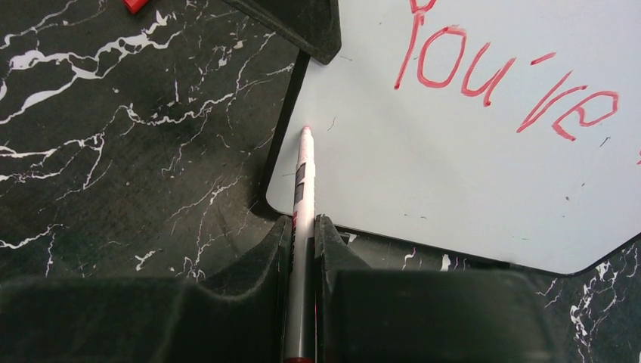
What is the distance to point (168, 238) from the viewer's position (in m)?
0.231

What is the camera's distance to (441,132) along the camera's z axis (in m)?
0.191

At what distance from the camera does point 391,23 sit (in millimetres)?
151

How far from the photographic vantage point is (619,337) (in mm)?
343

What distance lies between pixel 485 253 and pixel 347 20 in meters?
0.218

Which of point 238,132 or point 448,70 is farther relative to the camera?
point 238,132

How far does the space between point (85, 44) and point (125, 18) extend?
35 mm

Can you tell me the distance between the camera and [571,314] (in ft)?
1.081

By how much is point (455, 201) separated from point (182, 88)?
0.221m

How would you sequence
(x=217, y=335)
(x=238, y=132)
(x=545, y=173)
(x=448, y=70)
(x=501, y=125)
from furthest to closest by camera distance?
(x=238, y=132)
(x=545, y=173)
(x=501, y=125)
(x=448, y=70)
(x=217, y=335)

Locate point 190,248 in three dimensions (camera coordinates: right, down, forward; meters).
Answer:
(-0.094, 0.045, 0.234)

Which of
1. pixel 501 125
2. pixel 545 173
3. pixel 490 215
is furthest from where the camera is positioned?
pixel 490 215

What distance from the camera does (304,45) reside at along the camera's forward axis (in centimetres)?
15.0

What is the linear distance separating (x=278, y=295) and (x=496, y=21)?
154 mm

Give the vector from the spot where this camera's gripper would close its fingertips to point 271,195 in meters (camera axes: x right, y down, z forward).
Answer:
(-0.026, -0.010, 0.074)

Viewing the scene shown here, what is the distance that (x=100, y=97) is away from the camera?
0.235 metres

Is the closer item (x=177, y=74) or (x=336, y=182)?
(x=336, y=182)

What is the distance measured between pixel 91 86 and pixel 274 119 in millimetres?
134

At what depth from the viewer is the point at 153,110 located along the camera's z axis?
24.4cm

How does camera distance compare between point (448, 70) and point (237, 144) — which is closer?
point (448, 70)

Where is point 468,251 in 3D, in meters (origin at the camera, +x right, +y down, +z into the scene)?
(0.121, 0.055, 0.268)

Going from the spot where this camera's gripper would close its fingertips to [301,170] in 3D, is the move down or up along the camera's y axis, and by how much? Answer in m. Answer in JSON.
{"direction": "up", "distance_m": 0.025}

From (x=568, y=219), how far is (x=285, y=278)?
0.239 m

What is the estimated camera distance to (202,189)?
0.244 meters

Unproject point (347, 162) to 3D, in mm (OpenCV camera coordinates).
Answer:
(16, -14, 205)

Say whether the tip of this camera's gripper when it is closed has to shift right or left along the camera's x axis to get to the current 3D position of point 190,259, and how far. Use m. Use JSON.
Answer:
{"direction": "left", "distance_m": 0.086}

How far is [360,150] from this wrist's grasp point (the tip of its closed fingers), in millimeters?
71
